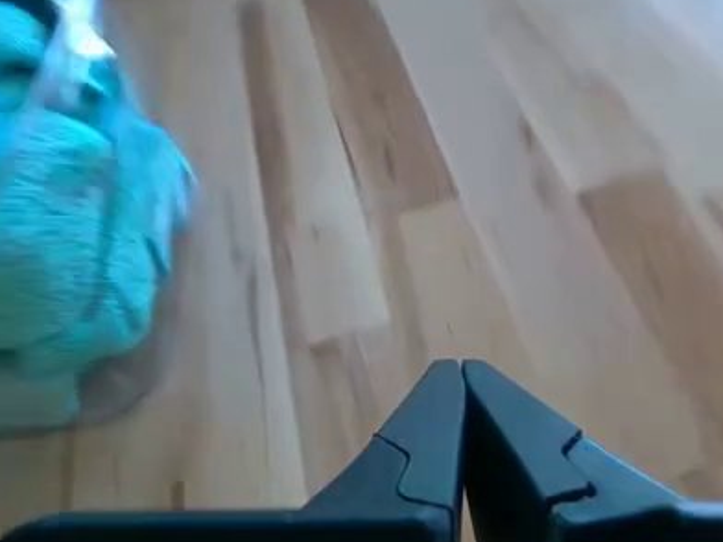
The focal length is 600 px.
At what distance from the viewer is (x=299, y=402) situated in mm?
226

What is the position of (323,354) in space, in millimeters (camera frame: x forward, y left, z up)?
(235, 14, -33)

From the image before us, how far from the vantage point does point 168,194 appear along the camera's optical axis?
0.28 m

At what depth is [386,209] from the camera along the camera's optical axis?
0.27 metres

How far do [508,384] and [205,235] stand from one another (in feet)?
0.73

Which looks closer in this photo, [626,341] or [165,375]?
[626,341]

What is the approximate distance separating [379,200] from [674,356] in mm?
140

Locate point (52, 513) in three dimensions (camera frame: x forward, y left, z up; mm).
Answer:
(234, 117, -92)

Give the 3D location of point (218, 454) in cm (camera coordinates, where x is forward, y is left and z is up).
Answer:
(22.3, 5.2, -6.7)

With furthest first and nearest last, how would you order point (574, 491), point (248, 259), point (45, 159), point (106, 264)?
point (248, 259), point (106, 264), point (45, 159), point (574, 491)

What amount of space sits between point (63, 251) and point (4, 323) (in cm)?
2.7

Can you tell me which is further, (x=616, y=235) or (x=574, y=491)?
(x=616, y=235)

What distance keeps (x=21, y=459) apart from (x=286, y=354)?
112mm

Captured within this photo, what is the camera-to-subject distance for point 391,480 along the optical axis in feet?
0.21

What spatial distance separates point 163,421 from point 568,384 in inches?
6.03

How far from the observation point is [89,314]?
0.21 meters

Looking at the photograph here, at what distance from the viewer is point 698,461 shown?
17.6 centimetres

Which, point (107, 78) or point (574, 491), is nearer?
point (574, 491)

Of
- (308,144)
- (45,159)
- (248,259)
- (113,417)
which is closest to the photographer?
(45,159)

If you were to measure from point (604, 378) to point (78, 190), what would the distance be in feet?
0.61

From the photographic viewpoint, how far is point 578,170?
25.3 cm

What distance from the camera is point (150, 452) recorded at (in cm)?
23.1

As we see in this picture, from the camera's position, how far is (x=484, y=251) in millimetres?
242
